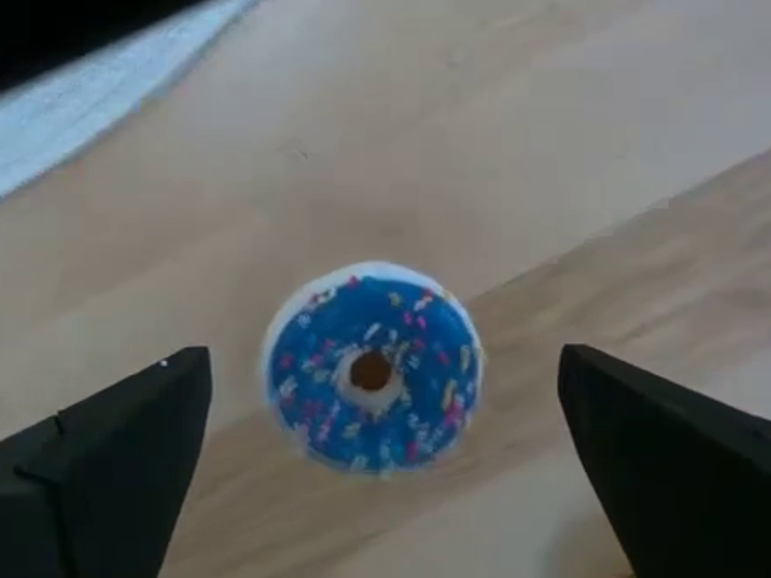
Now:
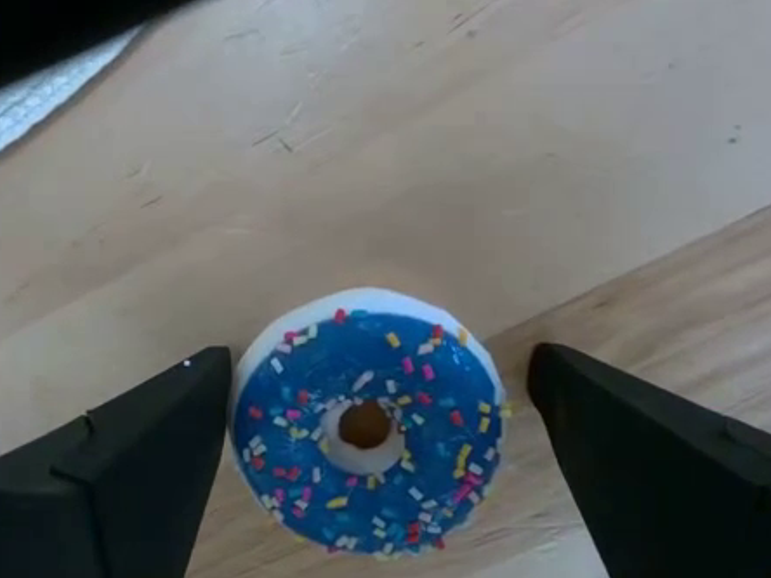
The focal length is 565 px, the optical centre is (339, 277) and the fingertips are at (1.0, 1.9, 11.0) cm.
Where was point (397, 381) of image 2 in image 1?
[398, 330]
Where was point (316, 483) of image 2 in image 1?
[336, 412]
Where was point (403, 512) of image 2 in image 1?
[404, 434]
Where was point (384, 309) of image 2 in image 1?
[388, 277]
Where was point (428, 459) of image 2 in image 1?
[422, 390]
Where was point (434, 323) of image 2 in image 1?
[425, 287]
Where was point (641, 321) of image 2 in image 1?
[581, 288]
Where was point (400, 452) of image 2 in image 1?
[399, 388]
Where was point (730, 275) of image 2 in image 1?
[645, 253]
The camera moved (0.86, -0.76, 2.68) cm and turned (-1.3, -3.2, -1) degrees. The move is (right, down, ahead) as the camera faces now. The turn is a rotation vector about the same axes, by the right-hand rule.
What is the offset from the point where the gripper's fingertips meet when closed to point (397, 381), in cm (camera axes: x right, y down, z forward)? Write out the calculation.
Match in image 1: (398, 330)
Lens distortion: small
With the camera's turn undone = (398, 330) rotated by (1.3, 3.2, 1) degrees = (429, 319)
Disparity in y = 319 - 381 = -62 px
Pixels from centre = 319 - 277 = 42 px
Depth = (focal length * move down - pixels from centre * move ahead) / disparity = (565 * (-0.76) - 42 * 2.68) / (-62) = (-429.4 - 112.56) / (-62) = -541.96 / (-62) = 8.7 cm
Right of the camera = (x - centre x) * depth / focal length = (397 - 339) * 8.7 / 565 = 0.9 cm
Down from the camera = (y - centre y) * depth / focal length = (381 - 277) * 8.7 / 565 = 1.6 cm
From the fingertips = (right, down, depth) - fingertips = (0.9, 1.6, 8.7) - (1.0, 1.9, 11.0) = (-0.1, -0.3, -2.3) cm
Would the fingertips close on that exact spot? maybe
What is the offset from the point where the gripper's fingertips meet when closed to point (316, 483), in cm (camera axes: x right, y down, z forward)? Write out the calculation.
Match in image 1: (336, 412)
Lens distortion: small
With the camera's turn undone = (336, 412) rotated by (1.3, 3.2, 1) degrees = (365, 399)
Disparity in y = 399 - 483 = -84 px
Pixels from centre = 399 - 277 = 122 px
Depth = (focal length * move down - pixels from centre * move ahead) / disparity = (565 * (-0.76) - 122 * 2.68) / (-84) = (-429.4 - 326.96) / (-84) = -756.36 / (-84) = 9.0 cm
Right of the camera = (x - centre x) * depth / focal length = (316 - 339) * 9.0 / 565 = -0.4 cm
Down from the camera = (y - centre y) * depth / focal length = (483 - 277) * 9.0 / 565 = 3.3 cm
From the fingertips = (right, down, depth) - fingertips = (-0.4, 3.3, 9.0) - (1.0, 1.9, 11.0) = (-1.4, 1.4, -2.0) cm
Would the fingertips close on that exact spot? yes
